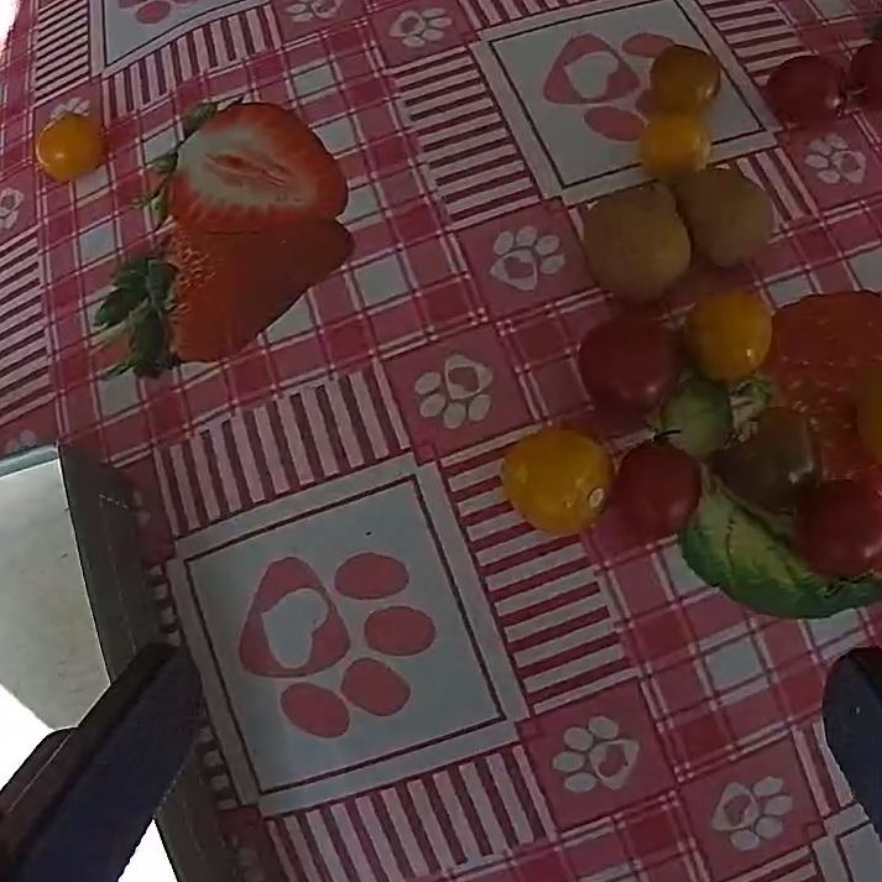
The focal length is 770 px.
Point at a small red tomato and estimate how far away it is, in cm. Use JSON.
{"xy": [658, 488], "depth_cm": 16.8}
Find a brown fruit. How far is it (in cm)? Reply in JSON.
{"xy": [637, 243], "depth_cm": 17.6}
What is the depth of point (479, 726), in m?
0.168
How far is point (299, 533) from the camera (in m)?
0.181
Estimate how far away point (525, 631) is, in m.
0.173
